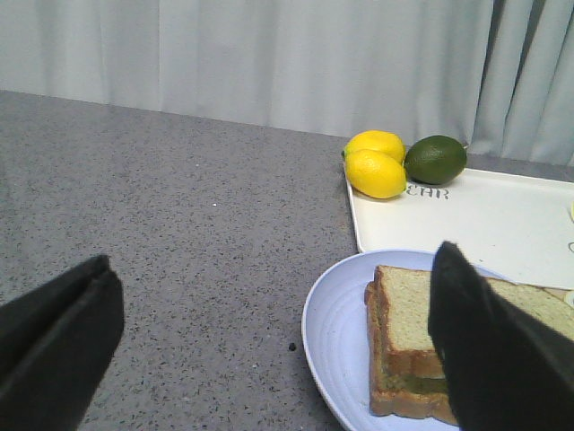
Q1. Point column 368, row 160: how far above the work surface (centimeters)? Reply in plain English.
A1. It's 5.1 centimeters up.

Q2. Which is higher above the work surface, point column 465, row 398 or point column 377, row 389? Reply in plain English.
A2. Point column 465, row 398 is higher.

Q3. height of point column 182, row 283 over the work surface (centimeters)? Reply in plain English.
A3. Its height is 0.0 centimeters.

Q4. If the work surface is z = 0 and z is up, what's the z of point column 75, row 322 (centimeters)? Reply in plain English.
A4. Its height is 20.0 centimeters.

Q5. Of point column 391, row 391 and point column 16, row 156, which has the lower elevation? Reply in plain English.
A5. Point column 16, row 156 is lower.

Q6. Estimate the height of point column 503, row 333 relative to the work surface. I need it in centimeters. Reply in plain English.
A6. Its height is 20.7 centimeters.

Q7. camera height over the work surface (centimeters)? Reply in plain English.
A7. It's 26.0 centimeters up.

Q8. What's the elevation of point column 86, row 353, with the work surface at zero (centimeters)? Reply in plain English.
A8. It's 19.1 centimeters up.

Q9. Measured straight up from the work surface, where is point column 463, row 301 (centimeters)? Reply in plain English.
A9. It's 20.4 centimeters up.

